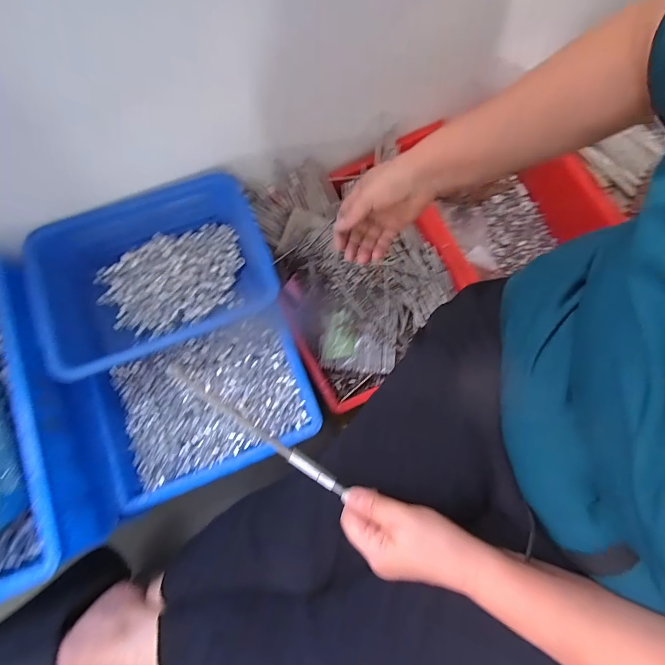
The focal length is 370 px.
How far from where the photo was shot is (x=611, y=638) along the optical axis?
0.857ft

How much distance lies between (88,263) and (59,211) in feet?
0.531

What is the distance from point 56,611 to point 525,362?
0.689 meters

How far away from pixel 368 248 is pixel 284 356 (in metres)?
0.227

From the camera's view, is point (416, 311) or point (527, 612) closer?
point (527, 612)

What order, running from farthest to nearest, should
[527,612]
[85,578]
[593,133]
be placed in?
1. [85,578]
2. [593,133]
3. [527,612]

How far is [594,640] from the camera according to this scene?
0.265 m

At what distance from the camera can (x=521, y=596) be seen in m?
0.284

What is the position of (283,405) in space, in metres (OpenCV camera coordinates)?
(-0.076, 0.113, 0.573)

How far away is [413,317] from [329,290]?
0.505 feet

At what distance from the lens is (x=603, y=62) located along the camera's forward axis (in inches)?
11.20

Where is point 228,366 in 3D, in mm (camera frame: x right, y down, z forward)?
(-166, 54, 587)

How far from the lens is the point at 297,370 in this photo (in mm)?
583

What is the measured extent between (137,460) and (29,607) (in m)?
0.224

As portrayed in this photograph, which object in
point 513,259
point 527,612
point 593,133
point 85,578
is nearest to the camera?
point 527,612

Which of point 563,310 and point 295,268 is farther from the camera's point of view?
point 295,268

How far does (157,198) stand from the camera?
0.558m

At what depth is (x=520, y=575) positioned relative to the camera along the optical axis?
292 mm

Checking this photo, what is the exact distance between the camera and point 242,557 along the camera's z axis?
456 millimetres

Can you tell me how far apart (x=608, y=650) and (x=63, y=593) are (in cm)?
66.0

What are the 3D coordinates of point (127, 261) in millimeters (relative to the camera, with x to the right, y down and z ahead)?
(-327, -114, 589)

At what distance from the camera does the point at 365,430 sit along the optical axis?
39.3 centimetres

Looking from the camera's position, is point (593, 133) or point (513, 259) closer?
point (593, 133)
